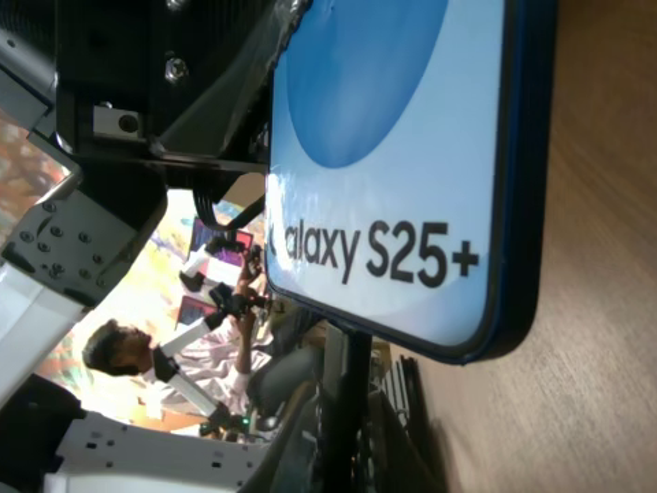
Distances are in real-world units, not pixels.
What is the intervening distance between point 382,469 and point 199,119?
0.344ft

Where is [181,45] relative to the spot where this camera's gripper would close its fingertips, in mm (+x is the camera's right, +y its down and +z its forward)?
(-47, -92, 35)

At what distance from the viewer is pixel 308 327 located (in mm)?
1927

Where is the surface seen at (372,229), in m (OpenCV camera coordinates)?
(0.007, -0.003, 0.069)

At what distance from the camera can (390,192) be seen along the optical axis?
0.214ft

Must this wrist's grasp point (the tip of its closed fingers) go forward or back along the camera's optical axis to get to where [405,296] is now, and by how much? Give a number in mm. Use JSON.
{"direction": "back", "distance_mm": 33}

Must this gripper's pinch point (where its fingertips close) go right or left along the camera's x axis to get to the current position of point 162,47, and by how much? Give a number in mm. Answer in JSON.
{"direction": "left", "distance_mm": 54}

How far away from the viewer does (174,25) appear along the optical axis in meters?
0.13

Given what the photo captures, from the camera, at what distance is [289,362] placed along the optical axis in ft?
5.57

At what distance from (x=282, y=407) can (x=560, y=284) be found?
1.47 m

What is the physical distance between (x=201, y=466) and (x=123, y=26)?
362 mm

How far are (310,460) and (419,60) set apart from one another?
0.06 metres

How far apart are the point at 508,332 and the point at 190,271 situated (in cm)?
270.2

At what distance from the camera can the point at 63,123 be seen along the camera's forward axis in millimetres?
143

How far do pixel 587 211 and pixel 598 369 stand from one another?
13.5 centimetres

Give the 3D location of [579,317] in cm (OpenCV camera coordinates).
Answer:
(20.2, 5.7, 34.5)

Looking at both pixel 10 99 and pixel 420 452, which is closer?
pixel 10 99

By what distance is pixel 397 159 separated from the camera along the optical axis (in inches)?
2.53

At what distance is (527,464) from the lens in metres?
0.35

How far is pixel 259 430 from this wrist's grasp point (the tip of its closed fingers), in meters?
1.72

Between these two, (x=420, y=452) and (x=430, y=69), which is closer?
(x=430, y=69)

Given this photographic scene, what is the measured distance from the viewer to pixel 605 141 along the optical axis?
0.37m

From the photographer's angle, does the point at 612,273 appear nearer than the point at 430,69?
No

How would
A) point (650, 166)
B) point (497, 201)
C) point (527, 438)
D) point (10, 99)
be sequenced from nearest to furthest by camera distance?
1. point (497, 201)
2. point (10, 99)
3. point (650, 166)
4. point (527, 438)

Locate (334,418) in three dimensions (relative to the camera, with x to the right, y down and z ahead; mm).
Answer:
(1, 30, 77)

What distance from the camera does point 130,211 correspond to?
9.51 inches

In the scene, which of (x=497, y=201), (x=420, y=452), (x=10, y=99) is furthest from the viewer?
(x=420, y=452)
